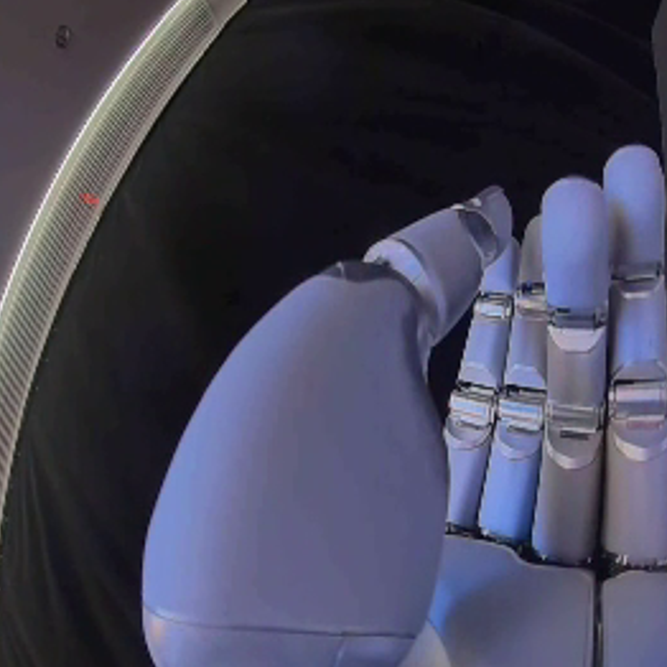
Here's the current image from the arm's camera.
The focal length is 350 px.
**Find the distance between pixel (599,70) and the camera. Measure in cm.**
59.4 cm.

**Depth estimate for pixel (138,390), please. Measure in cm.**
81.2 cm.

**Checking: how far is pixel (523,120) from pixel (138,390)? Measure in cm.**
103.1 cm.

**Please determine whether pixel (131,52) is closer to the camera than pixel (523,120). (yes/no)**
No.

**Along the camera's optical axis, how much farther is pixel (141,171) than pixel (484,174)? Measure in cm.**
41.6 cm.

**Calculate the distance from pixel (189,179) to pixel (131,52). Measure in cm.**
56.9 cm.

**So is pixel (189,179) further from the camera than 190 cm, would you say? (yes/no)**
No.

